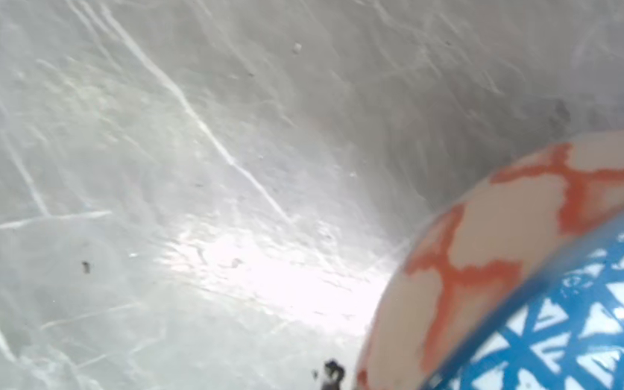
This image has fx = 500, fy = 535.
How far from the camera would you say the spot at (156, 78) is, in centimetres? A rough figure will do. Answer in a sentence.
The spot at (156, 78) has a depth from the camera of 16 cm.
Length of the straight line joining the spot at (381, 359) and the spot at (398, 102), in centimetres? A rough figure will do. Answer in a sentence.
The vector from the spot at (381, 359) to the spot at (398, 102) has a length of 9 cm.
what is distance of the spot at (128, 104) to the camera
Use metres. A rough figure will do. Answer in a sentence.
The spot at (128, 104) appears at a camera distance of 0.16 m.
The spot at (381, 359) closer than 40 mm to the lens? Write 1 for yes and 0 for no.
0
